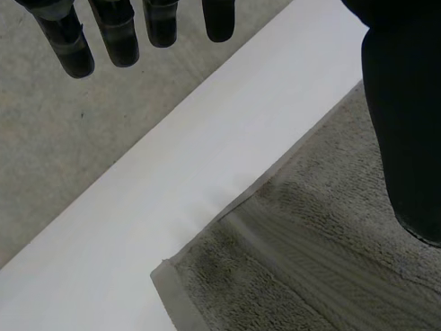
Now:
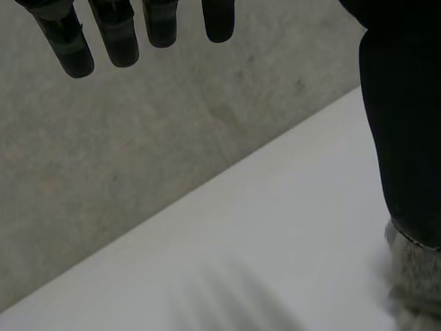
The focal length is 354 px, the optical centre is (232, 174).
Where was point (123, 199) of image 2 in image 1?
[97, 135]
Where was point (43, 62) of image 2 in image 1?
out of view
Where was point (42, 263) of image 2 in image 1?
[29, 214]
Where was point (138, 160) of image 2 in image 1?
[104, 91]
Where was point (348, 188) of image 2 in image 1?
[327, 69]
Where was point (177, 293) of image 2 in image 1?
[169, 207]
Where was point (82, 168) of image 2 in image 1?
[44, 109]
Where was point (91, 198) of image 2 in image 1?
[62, 139]
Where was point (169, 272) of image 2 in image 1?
[158, 191]
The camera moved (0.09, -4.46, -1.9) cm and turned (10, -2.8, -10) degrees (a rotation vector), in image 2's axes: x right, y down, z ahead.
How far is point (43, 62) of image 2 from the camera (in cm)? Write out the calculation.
In image 1: out of view, so can't triangulate
Depth by eye ≈ 57.7 cm
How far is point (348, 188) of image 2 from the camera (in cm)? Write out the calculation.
In image 1: (327, 69)
Lens distortion: small
Without the rotation = (327, 69) rotated by (-10, 2.8, 10) degrees = (354, 151)
Parallax in y = 151 - 188 = -37 px
Pixels from centre = 151 - 174 = -23 px
Depth = (focal length · move down - pixels from centre · move ahead) / parallax = (354 · (-4.46) - (-23) · (-1.9)) / (-37) = (-1578.84 - 43.7) / (-37) = -1622.54 / (-37) = 43.9 cm
